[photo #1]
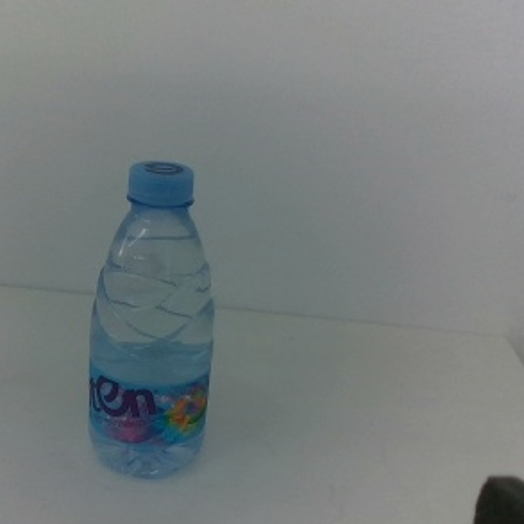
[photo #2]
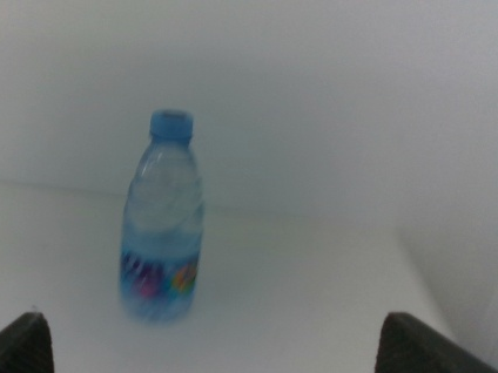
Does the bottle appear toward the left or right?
Left.
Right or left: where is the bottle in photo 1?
Left.
